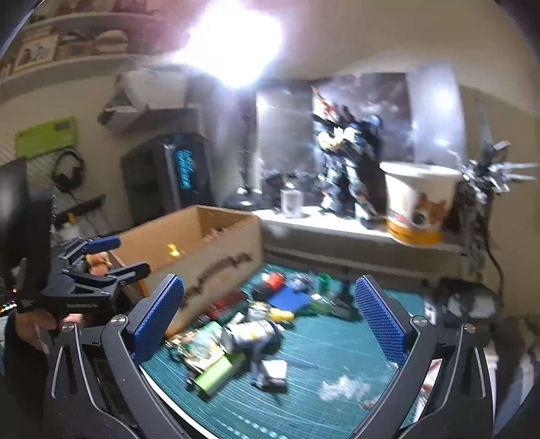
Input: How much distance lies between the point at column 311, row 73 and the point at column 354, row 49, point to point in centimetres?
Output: 15.7 cm
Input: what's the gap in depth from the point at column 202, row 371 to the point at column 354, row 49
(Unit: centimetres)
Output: 16.1 cm
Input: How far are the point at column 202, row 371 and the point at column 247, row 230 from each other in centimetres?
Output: 33.3 cm
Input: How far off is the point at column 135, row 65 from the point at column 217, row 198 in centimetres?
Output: 63.4 cm
